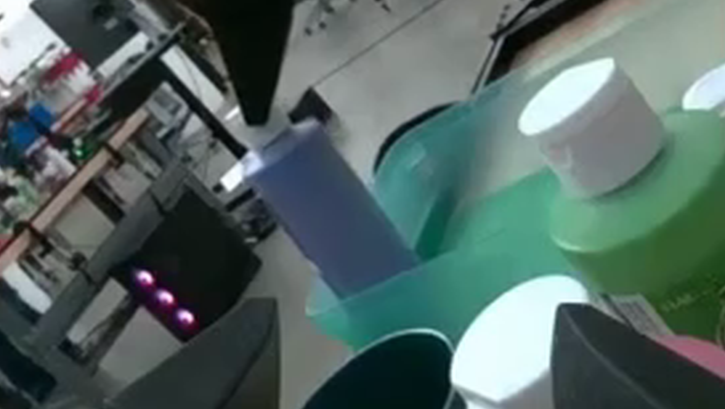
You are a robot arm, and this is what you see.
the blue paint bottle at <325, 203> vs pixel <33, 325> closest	the blue paint bottle at <325, 203>
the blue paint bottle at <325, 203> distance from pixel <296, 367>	245 centimeters
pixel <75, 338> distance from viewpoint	321 centimeters
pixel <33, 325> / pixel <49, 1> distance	131 centimeters
